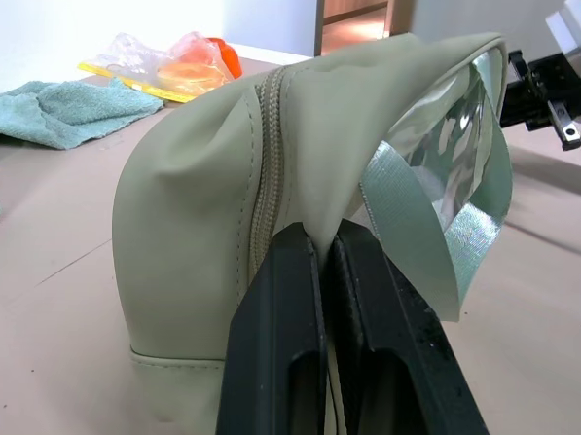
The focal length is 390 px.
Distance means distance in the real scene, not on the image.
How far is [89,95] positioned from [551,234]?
49.3 cm

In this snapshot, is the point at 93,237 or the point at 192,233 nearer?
the point at 192,233

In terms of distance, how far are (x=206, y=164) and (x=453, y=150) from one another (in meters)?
0.102

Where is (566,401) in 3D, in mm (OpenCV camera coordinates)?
(139, 93, 197)

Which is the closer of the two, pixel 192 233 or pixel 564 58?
pixel 192 233

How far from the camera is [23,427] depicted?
0.178 m

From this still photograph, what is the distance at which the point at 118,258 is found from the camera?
0.368 ft

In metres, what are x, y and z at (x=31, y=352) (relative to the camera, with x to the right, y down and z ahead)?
(-0.144, 0.076, 0.211)

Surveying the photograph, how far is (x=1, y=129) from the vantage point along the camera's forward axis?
1.339 ft

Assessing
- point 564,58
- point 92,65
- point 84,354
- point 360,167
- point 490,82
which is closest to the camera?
point 360,167

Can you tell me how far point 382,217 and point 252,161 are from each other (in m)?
0.042

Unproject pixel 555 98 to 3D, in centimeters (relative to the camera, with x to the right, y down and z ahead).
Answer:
(20.0, -9.0, 29.2)

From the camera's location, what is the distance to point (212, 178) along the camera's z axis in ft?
0.335

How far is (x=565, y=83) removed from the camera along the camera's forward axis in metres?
0.288

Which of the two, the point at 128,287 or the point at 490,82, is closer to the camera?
the point at 128,287

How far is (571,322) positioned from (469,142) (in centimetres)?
16.1

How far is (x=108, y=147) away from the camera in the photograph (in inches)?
17.08

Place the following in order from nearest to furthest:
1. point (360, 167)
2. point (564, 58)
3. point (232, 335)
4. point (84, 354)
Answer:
point (232, 335), point (360, 167), point (84, 354), point (564, 58)

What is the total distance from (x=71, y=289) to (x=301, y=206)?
0.727ft

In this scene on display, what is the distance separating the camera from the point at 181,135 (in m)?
0.108

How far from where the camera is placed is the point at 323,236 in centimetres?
8.6

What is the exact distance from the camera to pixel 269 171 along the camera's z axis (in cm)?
10.3

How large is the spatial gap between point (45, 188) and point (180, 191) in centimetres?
32.4
